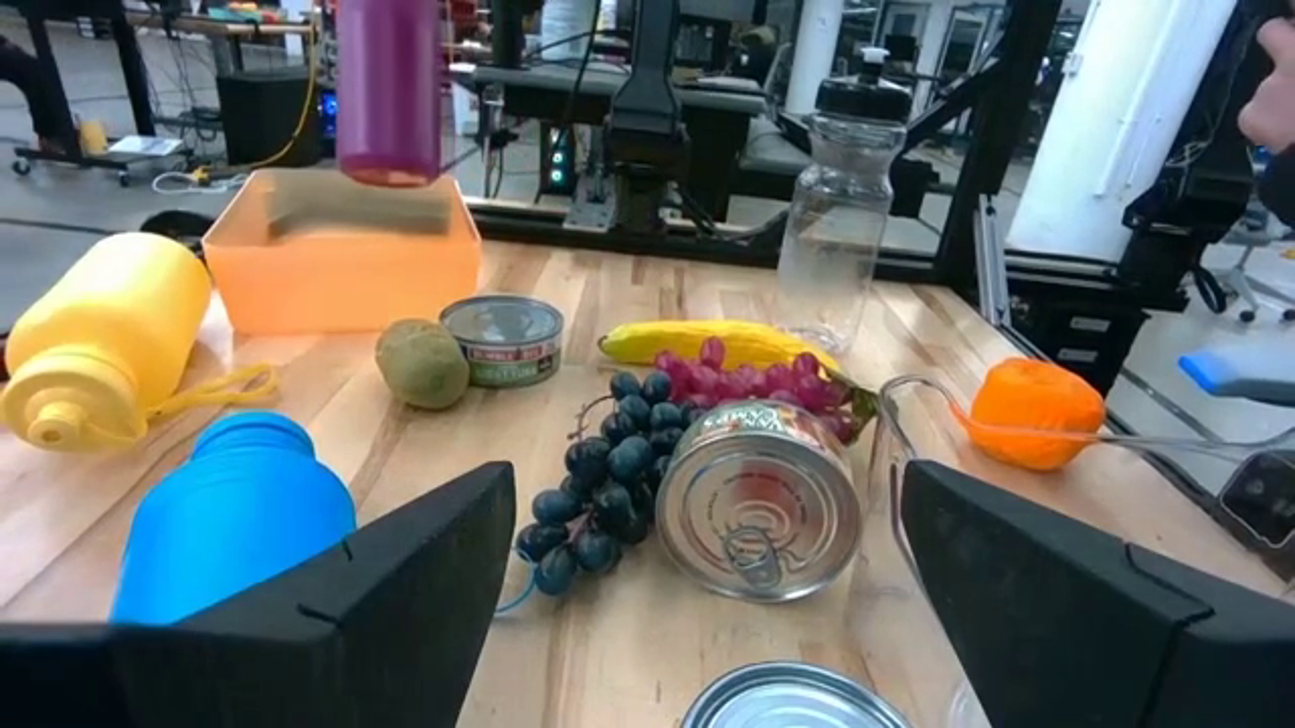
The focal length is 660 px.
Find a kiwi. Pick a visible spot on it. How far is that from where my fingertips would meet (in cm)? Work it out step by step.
Where the fingertips would meet: at (713, 485), depth ≈ 11.0 cm
Kiwi: at (419, 354), depth ≈ 38.9 cm
Ahead = object depth − fingertip depth = 38.9 − 11.0 = 27.9 cm
Right of the fingertips ≈ -14.9 cm
Down from the fingertips ≈ -2.8 cm
Straight-line distance = √(ahead² + right² + down²) = √(27.9² + (-14.9)² + (-2.8)²) = 31.8 cm
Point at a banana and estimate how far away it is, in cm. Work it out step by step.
Position in the image: (757, 344)
Edges: (599, 339), (816, 346)
Size in pixels = √((816 − 599)² + (346 − 339)²) = 217 px
Actual size ≈ 15.6 cm
Distance from the camera = focal length × actual size / size in pixels = 660 × 15.6 / 217 = 47.4 cm
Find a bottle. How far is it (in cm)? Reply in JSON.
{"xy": [249, 508], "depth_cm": 21.1}
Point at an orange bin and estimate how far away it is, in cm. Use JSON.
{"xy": [338, 276], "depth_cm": 46.6}
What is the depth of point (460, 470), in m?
0.353
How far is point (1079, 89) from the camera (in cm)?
246.7
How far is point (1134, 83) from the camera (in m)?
2.324
